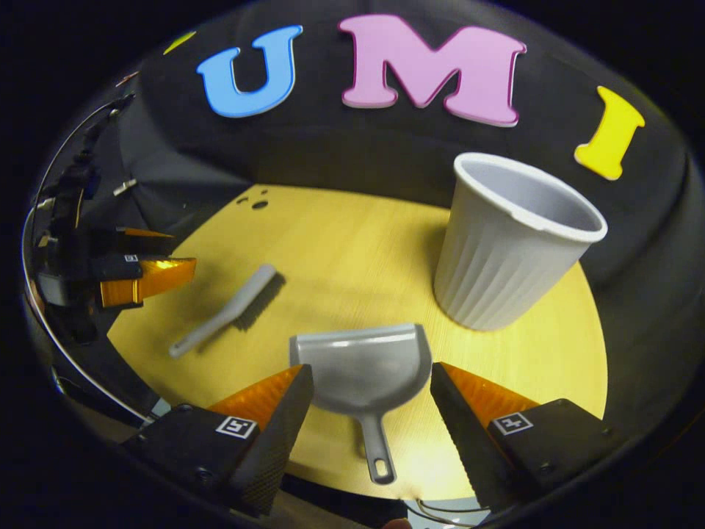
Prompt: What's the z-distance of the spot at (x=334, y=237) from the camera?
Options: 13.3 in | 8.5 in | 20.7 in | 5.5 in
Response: 20.7 in

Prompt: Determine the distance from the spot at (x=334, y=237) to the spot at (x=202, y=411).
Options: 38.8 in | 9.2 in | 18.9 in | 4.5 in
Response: 18.9 in

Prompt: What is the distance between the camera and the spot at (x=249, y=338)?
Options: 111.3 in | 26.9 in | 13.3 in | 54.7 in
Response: 13.3 in

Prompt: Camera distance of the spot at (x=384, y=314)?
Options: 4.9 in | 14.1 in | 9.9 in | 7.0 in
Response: 14.1 in

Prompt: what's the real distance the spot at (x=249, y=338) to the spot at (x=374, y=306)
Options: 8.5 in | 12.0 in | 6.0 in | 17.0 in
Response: 8.5 in

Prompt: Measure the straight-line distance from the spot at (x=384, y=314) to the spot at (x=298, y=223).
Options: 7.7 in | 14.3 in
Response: 14.3 in

